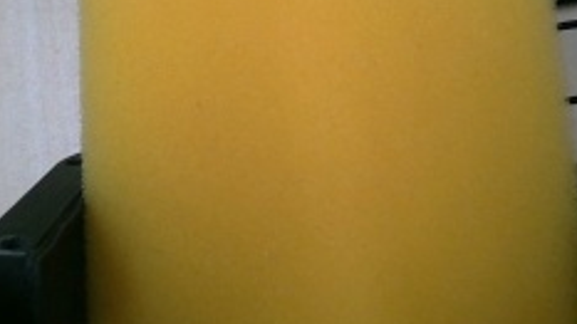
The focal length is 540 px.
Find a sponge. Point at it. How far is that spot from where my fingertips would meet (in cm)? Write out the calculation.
Where the fingertips would meet: pixel (306, 169), depth: about 11.2 cm
Sponge: pixel (323, 139), depth: about 7.0 cm
Forward = object depth - fingertip depth = 7.0 - 11.2 = -4.2 cm
Right of the fingertips: about -0.1 cm
Down from the fingertips: about -0.6 cm
Total distance = sqrt(forward^2 + right^2 + down^2) = sqrt((-4.2)^2 + (-0.1)^2 + (-0.6)^2) = 4.2 cm
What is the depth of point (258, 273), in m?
0.069
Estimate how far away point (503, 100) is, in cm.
7.2
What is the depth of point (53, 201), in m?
0.076
